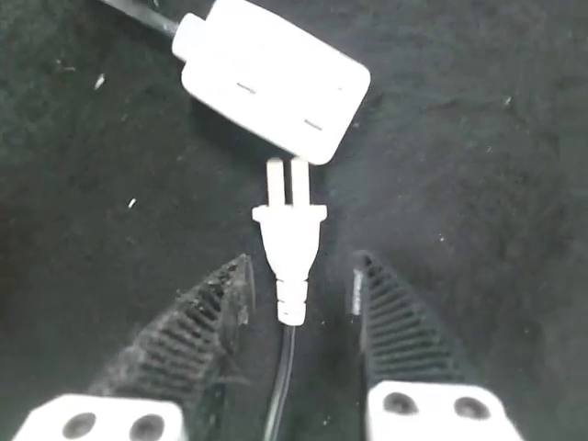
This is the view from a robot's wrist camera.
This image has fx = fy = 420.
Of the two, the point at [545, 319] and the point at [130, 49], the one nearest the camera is the point at [130, 49].
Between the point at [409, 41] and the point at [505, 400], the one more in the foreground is the point at [409, 41].
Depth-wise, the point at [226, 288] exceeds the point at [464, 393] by 1.3 inches.
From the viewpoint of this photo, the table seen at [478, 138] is 5.5 inches away.
